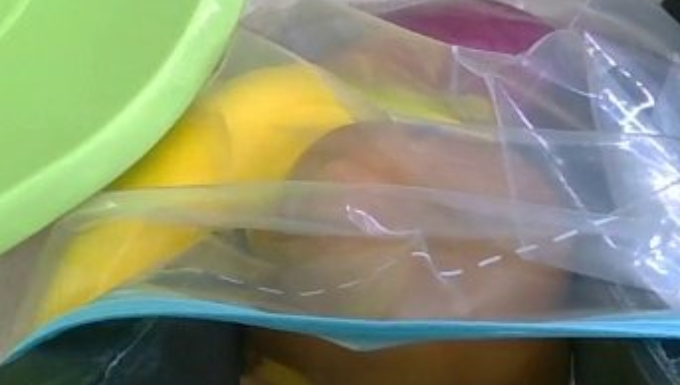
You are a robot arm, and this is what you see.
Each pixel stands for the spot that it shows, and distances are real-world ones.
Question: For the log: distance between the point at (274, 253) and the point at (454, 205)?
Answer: approximately 27mm

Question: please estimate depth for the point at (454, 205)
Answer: approximately 127mm

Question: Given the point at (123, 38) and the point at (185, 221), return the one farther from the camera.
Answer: the point at (123, 38)

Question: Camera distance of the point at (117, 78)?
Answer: approximately 153mm

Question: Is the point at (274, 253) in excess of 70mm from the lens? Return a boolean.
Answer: true

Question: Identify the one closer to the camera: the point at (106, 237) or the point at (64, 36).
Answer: the point at (106, 237)

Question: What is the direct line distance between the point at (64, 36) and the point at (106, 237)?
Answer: approximately 56mm

